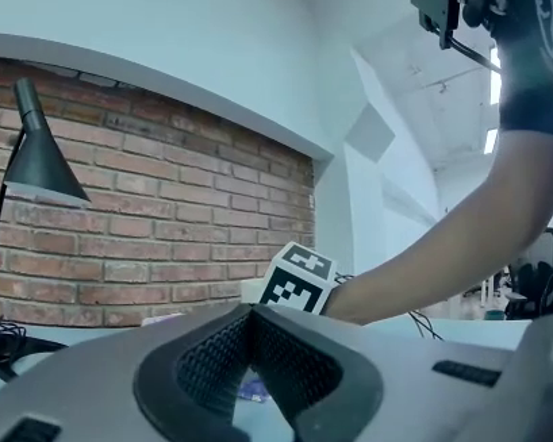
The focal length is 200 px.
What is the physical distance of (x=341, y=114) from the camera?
35.35 inches

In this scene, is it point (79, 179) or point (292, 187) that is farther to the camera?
point (292, 187)

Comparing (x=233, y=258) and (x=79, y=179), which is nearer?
(x=79, y=179)

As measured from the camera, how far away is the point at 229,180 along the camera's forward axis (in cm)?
66.7

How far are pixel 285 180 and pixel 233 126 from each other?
318mm

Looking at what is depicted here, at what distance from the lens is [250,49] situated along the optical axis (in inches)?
24.54

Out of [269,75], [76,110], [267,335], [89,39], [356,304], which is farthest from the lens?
[269,75]

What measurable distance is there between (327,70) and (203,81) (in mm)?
816

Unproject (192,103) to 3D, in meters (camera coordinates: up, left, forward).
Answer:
(0.358, 0.250, 0.526)

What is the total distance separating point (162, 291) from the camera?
19.20 inches

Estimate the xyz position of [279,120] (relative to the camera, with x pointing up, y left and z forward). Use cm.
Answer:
(35.7, -1.5, 67.9)

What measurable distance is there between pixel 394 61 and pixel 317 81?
6.834 feet

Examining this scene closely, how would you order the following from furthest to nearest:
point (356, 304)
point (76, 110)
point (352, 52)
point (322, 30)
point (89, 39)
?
1. point (322, 30)
2. point (352, 52)
3. point (76, 110)
4. point (89, 39)
5. point (356, 304)

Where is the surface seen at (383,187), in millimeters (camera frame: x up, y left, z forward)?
(274, -913, 1643)

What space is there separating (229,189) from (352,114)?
2.210ft

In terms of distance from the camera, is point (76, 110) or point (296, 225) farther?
point (296, 225)

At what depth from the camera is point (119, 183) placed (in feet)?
1.410

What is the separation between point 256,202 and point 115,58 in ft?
2.025

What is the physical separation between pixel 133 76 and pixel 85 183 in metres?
0.309

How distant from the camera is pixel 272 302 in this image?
205 mm

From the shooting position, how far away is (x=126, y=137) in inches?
17.37

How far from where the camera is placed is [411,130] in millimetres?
3242

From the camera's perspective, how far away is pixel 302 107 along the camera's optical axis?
0.797 meters
